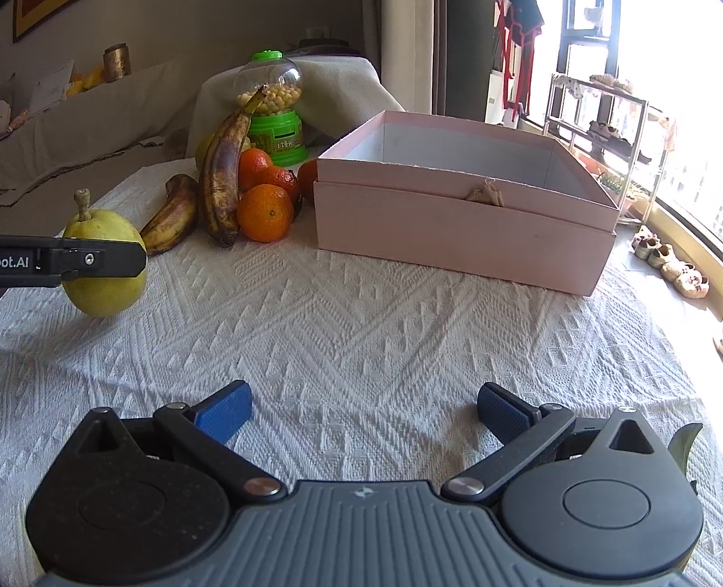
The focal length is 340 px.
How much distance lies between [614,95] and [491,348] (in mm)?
2099

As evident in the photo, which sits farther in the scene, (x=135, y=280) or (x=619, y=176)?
(x=619, y=176)

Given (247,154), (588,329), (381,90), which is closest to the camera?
(588,329)

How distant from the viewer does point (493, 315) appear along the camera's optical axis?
191 millimetres

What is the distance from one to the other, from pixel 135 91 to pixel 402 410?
124.9 cm

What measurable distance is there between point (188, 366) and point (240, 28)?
50.86 inches

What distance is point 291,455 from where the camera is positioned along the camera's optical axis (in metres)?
0.126

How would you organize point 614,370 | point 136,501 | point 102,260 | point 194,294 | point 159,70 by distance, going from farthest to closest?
point 159,70, point 194,294, point 614,370, point 102,260, point 136,501

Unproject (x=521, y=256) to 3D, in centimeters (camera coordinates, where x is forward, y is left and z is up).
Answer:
(20.1, -10.0, 2.4)

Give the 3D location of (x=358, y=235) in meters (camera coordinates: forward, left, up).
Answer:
(0.224, 0.002, 0.038)

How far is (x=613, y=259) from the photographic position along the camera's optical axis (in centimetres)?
24.4

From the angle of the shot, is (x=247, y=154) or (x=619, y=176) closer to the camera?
(x=247, y=154)

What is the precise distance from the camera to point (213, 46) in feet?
3.058

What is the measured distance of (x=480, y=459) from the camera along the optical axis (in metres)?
0.123

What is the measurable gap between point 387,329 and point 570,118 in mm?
2811

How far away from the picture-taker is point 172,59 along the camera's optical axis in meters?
0.797

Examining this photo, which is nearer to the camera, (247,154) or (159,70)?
(247,154)

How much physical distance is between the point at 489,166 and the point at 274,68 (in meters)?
0.271

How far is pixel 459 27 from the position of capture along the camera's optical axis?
2.330ft

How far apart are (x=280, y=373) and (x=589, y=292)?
203mm

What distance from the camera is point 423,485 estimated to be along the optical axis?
0.056 meters

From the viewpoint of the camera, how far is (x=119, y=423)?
0.067 metres

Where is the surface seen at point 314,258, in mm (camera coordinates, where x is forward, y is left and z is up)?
(235, 32, 24)
